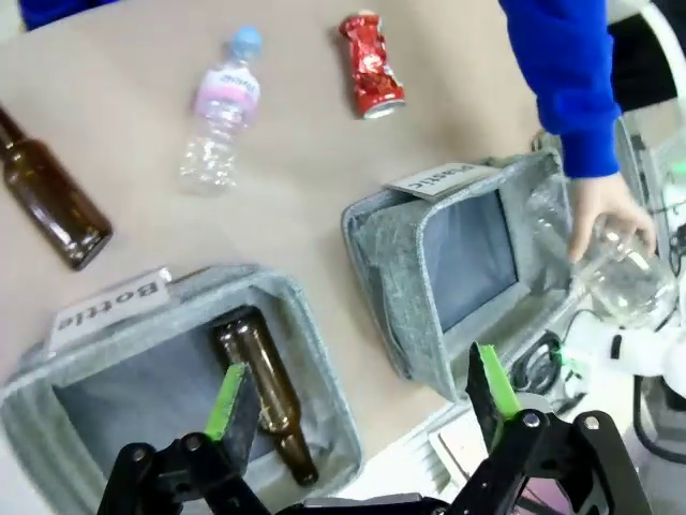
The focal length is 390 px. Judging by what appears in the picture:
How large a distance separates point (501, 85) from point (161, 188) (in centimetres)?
52.5

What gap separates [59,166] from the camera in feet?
0.865

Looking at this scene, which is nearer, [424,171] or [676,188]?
[424,171]

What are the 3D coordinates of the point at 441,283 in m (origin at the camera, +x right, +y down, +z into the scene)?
(0.121, 0.026, 0.474)

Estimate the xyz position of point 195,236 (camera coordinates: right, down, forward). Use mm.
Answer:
(-139, -25, 347)

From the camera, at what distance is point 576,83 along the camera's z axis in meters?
0.281

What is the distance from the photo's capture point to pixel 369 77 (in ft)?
1.307

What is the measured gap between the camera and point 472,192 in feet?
1.156

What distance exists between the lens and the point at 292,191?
392mm

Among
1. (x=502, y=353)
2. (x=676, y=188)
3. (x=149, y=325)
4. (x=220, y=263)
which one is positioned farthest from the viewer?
(x=676, y=188)

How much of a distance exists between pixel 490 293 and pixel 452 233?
11.0cm

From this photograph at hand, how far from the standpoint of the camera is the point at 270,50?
0.381 meters

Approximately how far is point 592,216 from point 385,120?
261 mm

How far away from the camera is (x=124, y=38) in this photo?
1.008 feet

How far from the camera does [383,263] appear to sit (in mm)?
363

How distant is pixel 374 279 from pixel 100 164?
0.288 m

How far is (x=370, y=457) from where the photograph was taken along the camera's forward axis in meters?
0.437

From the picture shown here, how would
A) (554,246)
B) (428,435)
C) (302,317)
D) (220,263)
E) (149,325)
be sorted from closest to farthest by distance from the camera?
(149,325)
(302,317)
(220,263)
(554,246)
(428,435)

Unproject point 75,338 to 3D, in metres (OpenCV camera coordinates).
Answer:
(-0.200, 0.056, 0.238)

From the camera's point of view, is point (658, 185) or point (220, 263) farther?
point (658, 185)

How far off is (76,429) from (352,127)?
0.433m

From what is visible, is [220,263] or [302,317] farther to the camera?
[220,263]

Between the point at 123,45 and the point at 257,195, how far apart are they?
21.8 cm
